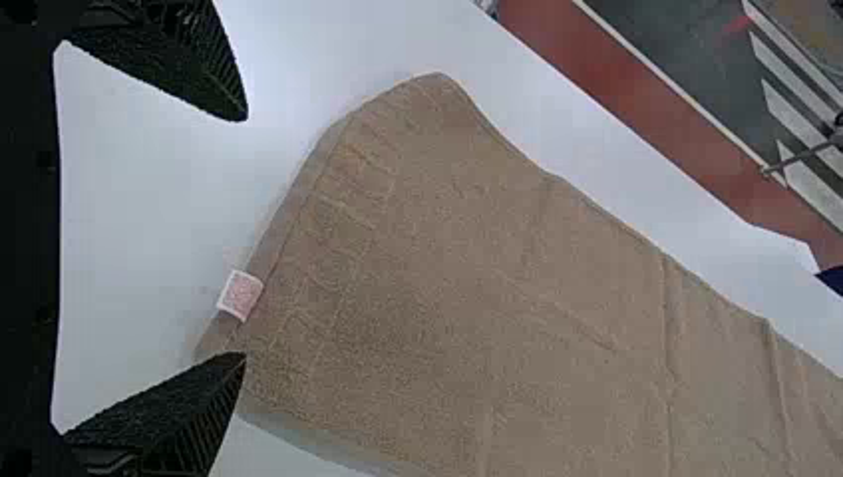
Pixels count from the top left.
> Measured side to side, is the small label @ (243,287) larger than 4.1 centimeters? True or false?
false
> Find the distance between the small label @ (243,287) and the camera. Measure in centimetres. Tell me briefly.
27.6 centimeters from the camera.
